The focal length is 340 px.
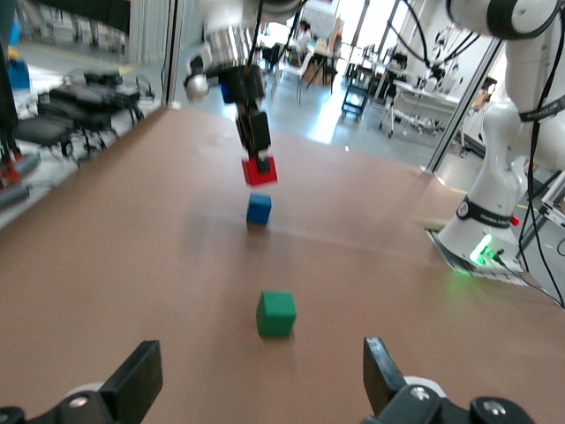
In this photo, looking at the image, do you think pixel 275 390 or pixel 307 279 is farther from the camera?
pixel 307 279

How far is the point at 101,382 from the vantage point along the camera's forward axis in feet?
1.346

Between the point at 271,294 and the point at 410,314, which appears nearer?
the point at 271,294

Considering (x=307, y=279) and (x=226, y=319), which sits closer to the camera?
(x=226, y=319)

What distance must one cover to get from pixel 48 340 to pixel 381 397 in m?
0.481

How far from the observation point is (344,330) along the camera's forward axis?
1.945ft

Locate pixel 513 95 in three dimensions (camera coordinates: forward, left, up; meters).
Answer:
(0.723, -0.487, 0.256)

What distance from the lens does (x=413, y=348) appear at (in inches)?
23.60

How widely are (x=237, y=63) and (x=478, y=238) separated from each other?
0.731 metres

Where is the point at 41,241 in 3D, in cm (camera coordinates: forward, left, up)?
(59.0, 42.4, -4.5)

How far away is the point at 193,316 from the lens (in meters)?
0.537

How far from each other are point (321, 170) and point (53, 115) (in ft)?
2.841

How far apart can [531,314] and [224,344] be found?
71.9 cm

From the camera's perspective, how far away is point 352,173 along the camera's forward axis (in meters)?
1.321

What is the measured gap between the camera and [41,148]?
851 millimetres

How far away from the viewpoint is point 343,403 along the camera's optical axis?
474 millimetres

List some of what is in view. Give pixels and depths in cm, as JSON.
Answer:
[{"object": "blue cube", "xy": [258, 208], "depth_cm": 80.2}]

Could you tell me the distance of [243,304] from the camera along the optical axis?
1.923 feet
